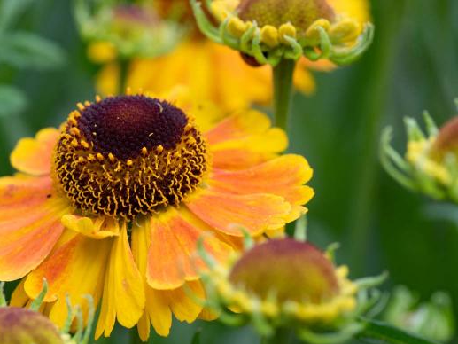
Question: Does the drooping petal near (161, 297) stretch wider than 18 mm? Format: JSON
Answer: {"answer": false}

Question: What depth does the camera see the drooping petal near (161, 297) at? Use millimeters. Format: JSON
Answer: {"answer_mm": 225}

